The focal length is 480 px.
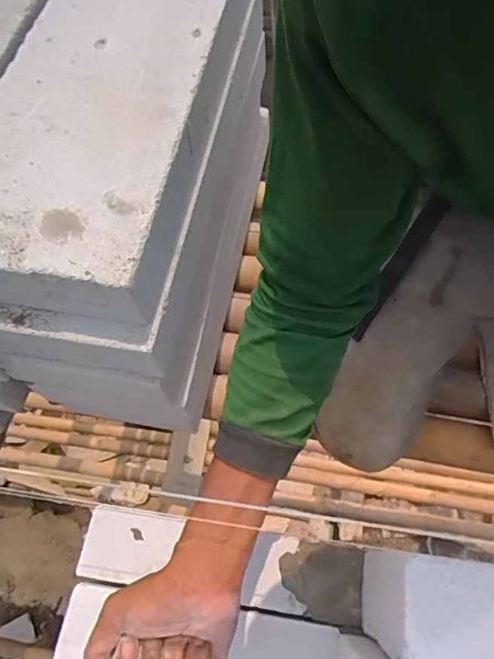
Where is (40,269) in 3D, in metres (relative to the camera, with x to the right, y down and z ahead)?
(-0.164, -0.049, 0.390)

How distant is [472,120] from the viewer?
243 mm

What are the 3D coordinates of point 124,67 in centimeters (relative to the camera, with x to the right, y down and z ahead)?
(-12.3, -26.7, 48.6)

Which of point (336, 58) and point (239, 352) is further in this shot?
point (239, 352)

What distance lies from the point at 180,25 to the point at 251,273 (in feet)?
1.32

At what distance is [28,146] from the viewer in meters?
0.44

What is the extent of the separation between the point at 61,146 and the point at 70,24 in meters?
0.17

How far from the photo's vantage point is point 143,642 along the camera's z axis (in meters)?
0.38

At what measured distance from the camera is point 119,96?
462 mm

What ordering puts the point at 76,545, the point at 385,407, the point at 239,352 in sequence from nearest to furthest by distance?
the point at 239,352, the point at 385,407, the point at 76,545

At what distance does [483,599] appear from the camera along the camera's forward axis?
33.5cm

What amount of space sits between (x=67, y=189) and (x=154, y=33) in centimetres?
22.1

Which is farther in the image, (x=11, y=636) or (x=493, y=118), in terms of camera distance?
(x=11, y=636)

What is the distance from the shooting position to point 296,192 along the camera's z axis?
1.092ft

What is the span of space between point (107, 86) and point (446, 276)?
1.313 feet

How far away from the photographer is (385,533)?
1.760ft

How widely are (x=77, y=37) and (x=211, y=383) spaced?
47.3cm

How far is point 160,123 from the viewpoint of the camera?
17.83 inches

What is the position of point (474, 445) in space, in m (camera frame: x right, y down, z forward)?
(0.341, 0.171, 0.698)

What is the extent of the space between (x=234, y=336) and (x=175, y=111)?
0.39 m

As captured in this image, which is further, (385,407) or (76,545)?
(76,545)

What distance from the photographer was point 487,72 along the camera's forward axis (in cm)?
21.3

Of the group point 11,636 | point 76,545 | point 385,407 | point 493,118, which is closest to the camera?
point 493,118
